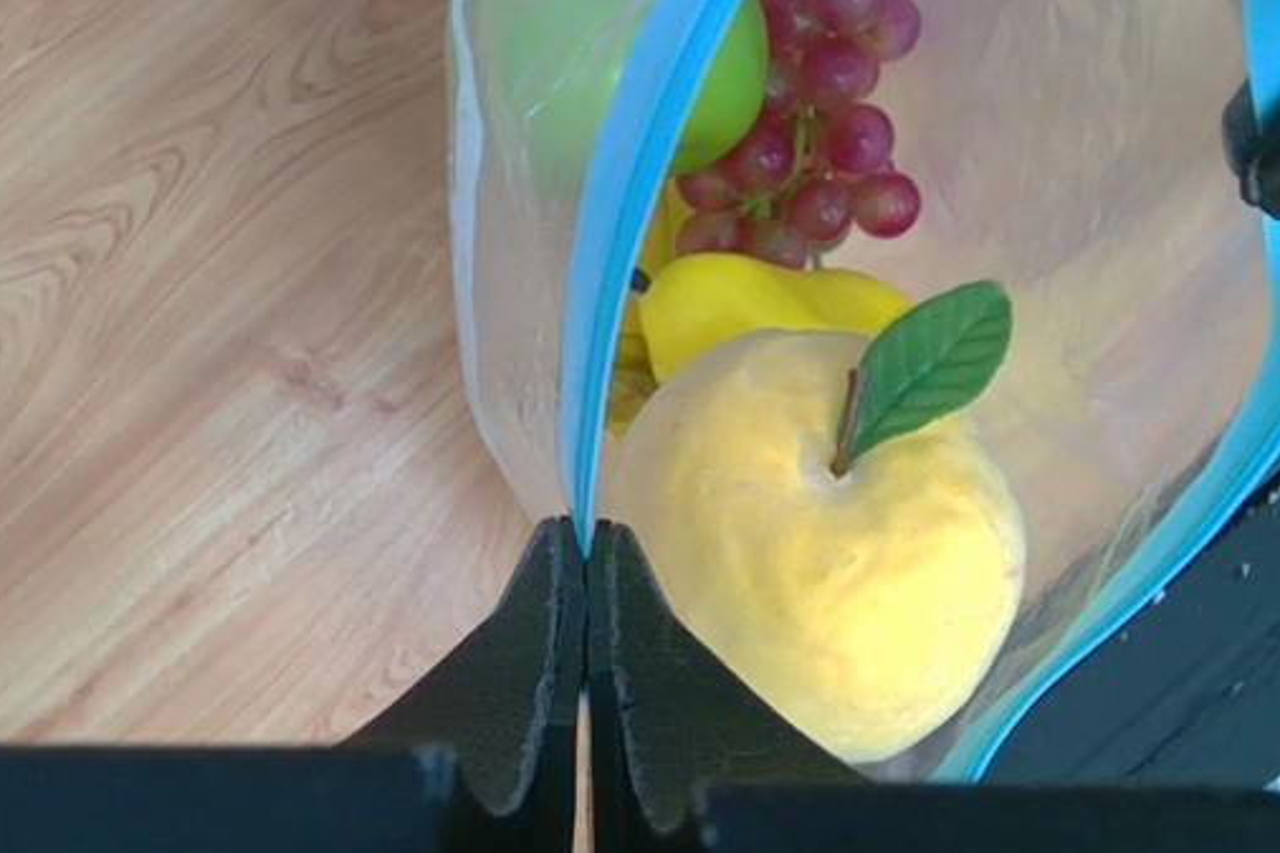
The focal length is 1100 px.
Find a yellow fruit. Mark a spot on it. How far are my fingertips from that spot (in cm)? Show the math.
Where the fingertips would meet: at (589, 548), depth ≈ 14.9 cm
Yellow fruit: at (838, 578), depth ≈ 16.4 cm
Ahead = object depth − fingertip depth = 16.4 − 14.9 = 1.5 cm
Right of the fingertips ≈ 3.7 cm
Down from the fingertips ≈ 0.6 cm
Straight-line distance = √(ahead² + right² + down²) = √(1.5² + 3.7² + 0.6²) = 4.0 cm
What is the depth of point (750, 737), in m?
0.081
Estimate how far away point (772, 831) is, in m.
0.032
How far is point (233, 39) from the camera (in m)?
0.415
